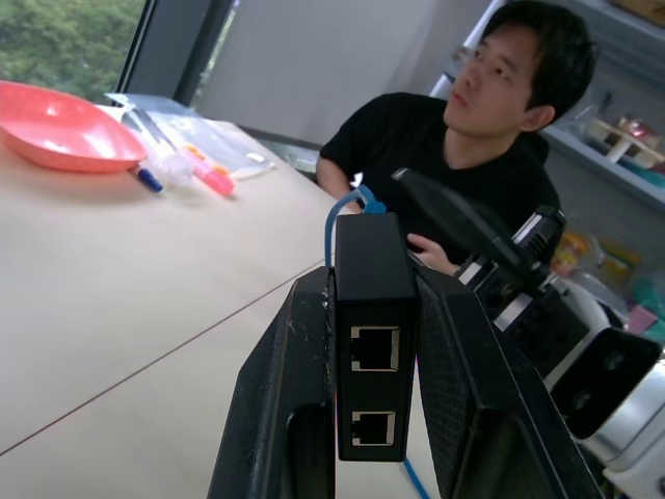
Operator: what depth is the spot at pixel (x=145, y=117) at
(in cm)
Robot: 54.9 cm
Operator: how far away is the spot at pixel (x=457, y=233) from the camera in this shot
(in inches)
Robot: 6.3 in
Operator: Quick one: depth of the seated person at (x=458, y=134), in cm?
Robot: 83.6 cm
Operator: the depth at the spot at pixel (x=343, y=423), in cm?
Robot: 9.5 cm
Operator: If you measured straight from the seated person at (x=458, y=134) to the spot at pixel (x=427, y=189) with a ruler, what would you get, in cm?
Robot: 77.3 cm
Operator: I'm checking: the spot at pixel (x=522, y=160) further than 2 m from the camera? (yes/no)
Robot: No
